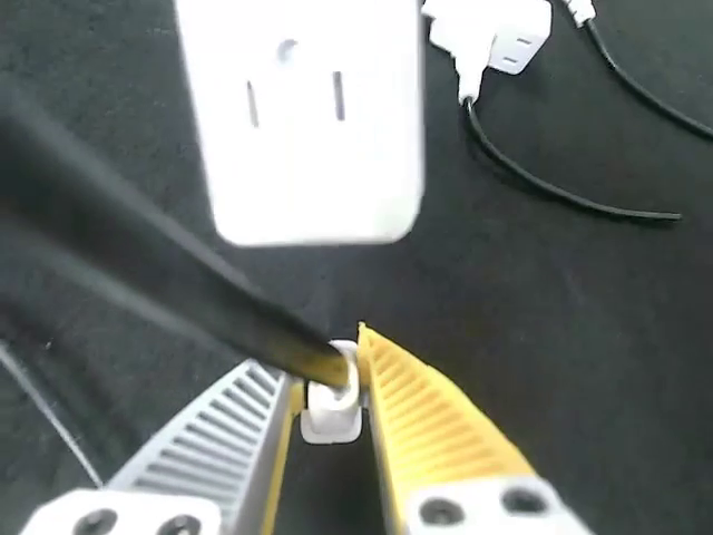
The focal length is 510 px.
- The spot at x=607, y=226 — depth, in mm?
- ~237 mm
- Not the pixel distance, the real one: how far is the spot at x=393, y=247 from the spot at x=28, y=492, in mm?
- ~142 mm
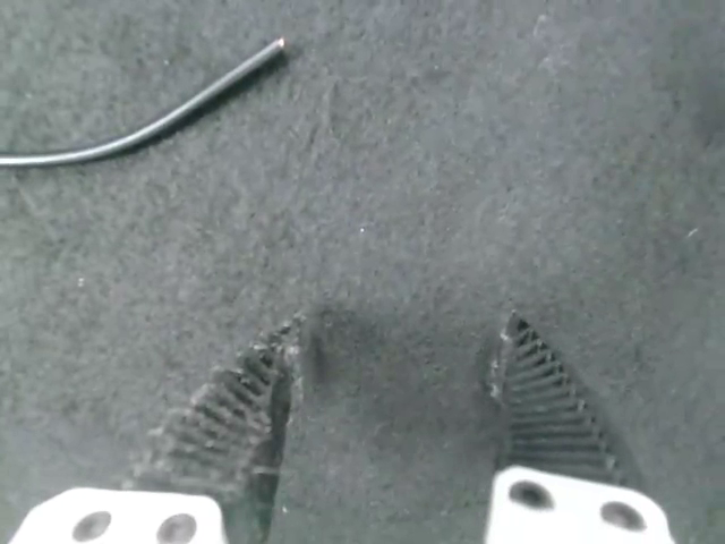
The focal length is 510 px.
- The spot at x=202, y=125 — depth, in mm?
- ~120 mm
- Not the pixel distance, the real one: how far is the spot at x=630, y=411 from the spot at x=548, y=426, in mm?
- ~65 mm
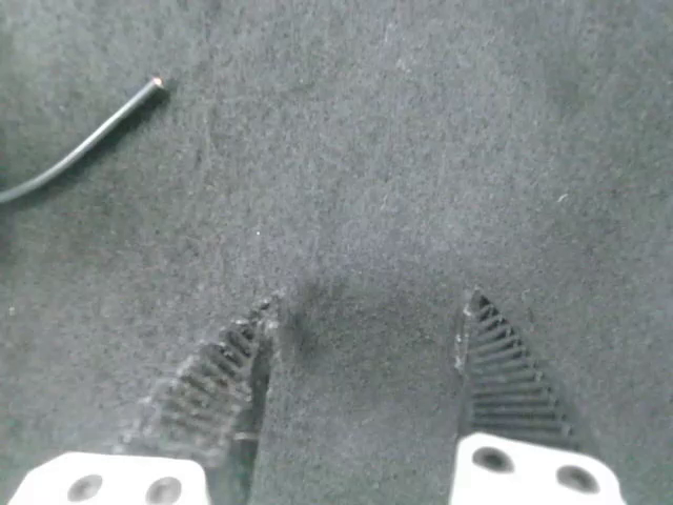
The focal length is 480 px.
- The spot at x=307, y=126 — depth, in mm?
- ~126 mm
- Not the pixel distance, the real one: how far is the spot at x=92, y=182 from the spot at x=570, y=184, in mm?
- ~128 mm
